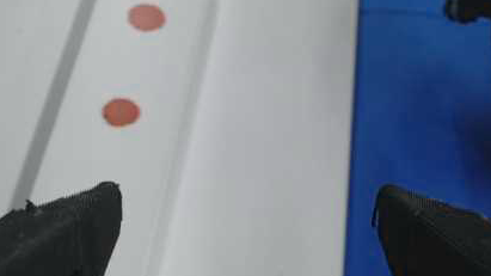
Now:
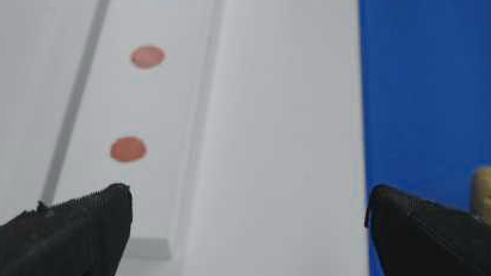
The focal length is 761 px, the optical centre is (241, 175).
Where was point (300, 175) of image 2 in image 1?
[275, 268]
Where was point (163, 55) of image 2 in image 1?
[139, 112]
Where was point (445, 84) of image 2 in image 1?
[437, 172]
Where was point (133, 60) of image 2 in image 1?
[105, 114]
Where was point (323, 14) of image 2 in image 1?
[316, 72]
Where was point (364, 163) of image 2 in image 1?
[344, 260]
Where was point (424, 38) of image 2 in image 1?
[421, 114]
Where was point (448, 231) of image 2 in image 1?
on the gripper
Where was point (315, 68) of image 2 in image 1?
[302, 138]
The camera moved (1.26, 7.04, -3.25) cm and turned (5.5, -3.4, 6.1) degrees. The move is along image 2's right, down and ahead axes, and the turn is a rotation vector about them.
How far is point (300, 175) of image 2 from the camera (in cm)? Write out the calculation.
Match in image 1: (275, 268)
Lens distortion: small
Without the rotation = (275, 268) rotated by (-5.5, 3.4, -6.1) degrees = (335, 337)
Shift in y = 337 - 175 = 162 px
Pixels from centre = 337 - 175 = 162 px
Depth = (focal length · move down - pixels from centre · move ahead) / shift = (761 · 7.04 - 162 · (-3.25)) / 162 = (5357.44 - (-526.5)) / 162 = 5883.94 / 162 = 36.3 cm
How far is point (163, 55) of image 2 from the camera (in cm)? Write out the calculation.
Match in image 1: (139, 112)
Lens distortion: small
Without the rotation = (139, 112) rotated by (-5.5, 3.4, -6.1) degrees = (183, 194)
Shift in y = 194 - 55 = 139 px
Pixels from centre = 194 - 175 = 19 px
Depth = (focal length · move down - pixels from centre · move ahead) / shift = (761 · 7.04 - 19 · (-3.25)) / 139 = (5357.44 - (-61.75)) / 139 = 5419.19 / 139 = 39.0 cm
